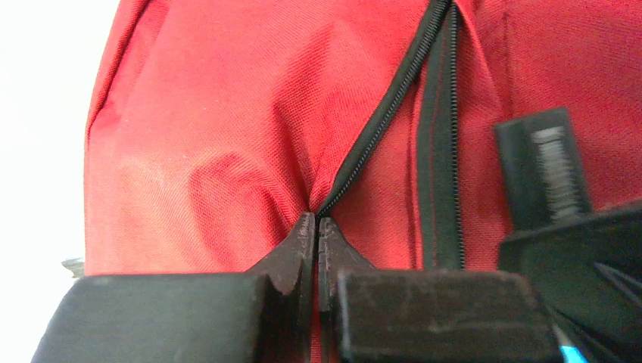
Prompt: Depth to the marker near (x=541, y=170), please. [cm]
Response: 9.7 cm

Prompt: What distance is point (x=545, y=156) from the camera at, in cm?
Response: 9.7 cm

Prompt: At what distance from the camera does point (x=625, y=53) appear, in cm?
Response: 11.7 cm

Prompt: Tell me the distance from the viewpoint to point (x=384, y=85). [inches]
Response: 5.2 in

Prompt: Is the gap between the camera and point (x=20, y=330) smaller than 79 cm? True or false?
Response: true

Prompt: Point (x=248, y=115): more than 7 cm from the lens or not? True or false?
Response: true

